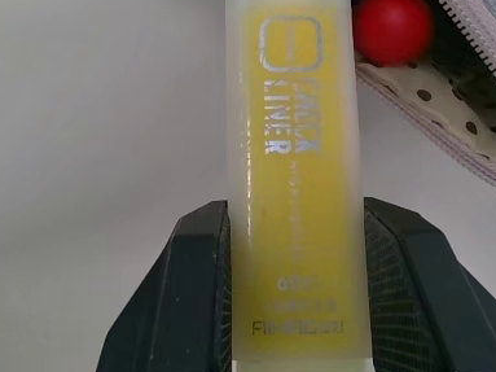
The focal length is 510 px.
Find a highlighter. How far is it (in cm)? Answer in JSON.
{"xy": [295, 200], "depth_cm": 9.0}
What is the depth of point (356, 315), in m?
0.086
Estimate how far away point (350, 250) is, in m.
0.088
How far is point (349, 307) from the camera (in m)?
0.086
